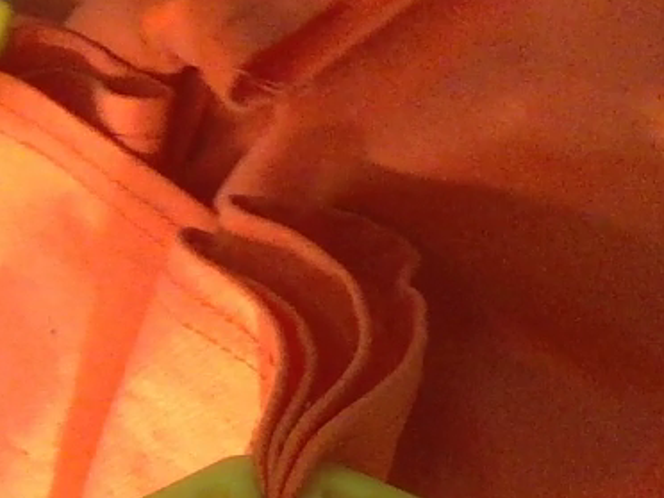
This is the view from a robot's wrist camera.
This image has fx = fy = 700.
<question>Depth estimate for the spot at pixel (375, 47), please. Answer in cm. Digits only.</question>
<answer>13.8</answer>
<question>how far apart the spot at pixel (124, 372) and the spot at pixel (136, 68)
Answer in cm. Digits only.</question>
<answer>7.3</answer>
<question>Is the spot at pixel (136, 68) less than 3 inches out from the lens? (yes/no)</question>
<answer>No.</answer>
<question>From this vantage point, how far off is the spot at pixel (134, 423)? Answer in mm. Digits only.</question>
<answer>150</answer>
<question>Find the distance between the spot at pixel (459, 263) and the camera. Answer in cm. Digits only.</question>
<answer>13.8</answer>
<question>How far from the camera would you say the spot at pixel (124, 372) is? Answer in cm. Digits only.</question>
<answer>15.8</answer>
